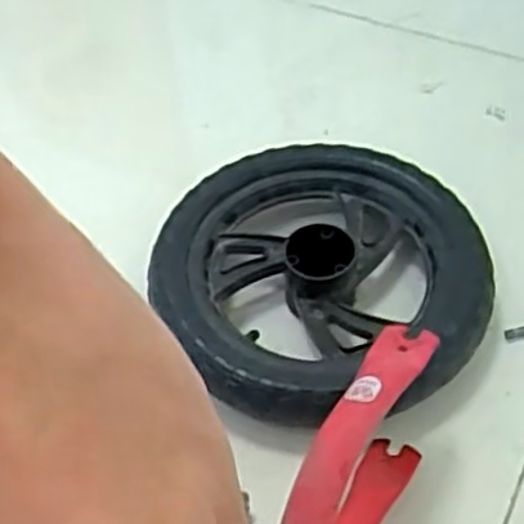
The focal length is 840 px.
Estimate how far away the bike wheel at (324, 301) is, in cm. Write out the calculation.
Endpoints: (147, 284), (495, 284)
Physical size ≈ 27.7 cm
Apparent size = 495 - 147 = 348 px
Depth = focal length * physical size / apparent size = 840 * 27.7 / 348 = 66.9 cm
